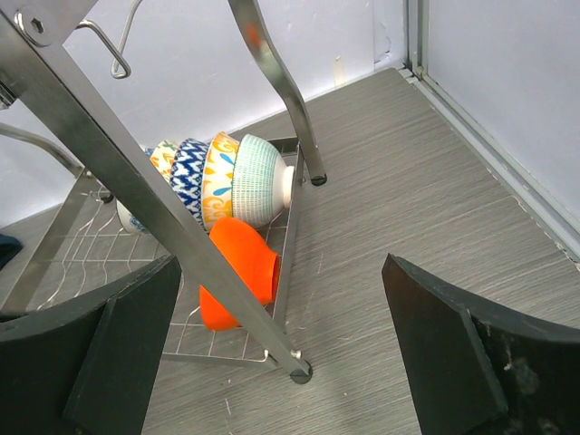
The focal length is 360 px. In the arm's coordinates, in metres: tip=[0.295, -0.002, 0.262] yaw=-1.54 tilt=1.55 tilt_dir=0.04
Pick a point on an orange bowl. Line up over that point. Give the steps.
Orange bowl: at (255, 262)
Where the gripper would land: (360, 396)
Offset right in the picture ≈ -0.067 m
Offset up in the picture ≈ 0.093 m
Picture right, in the arm's axes = (cos(yaw), sin(yaw)) = (cos(-1.54), sin(-1.54)) = (0.031, -1.000)
Picture up, in the arm's axes = (-sin(yaw), cos(yaw)) = (1.000, 0.031)
Move = offset right × picture right + offset up × picture up = -0.067 × (0.031, -1.000) + 0.093 × (1.000, 0.031) = (0.091, 0.070) m
Target = tip + move = (0.295, -0.002) + (0.091, 0.070) = (0.386, 0.068) m
Length of the move = √(0.091² + 0.070²) = 0.115 m
Already lined up (within 0.02 m)? 0.115 ≥ 0.02, so no
